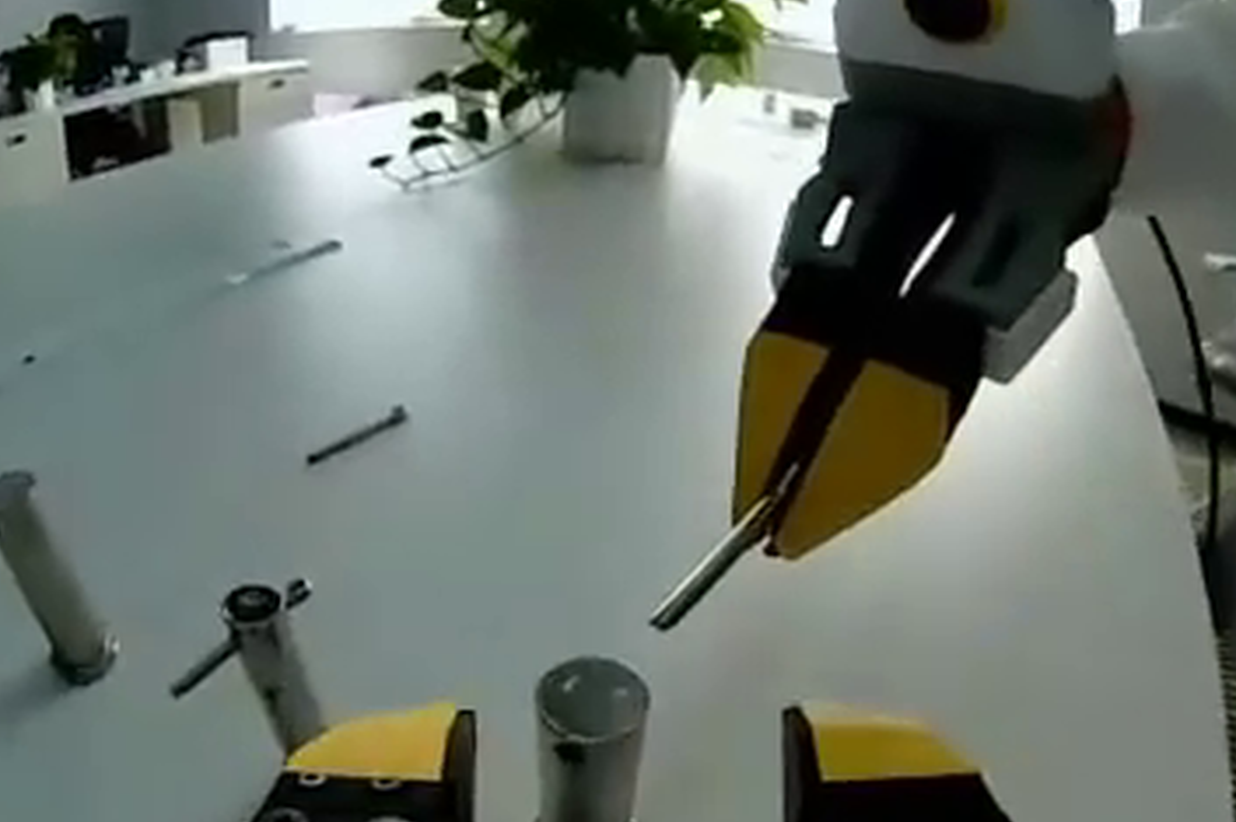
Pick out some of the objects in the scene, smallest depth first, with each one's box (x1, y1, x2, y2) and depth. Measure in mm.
1. metal cylinder: [221, 584, 326, 756], 131 mm
2. white cabinet: [238, 70, 315, 133], 2836 mm

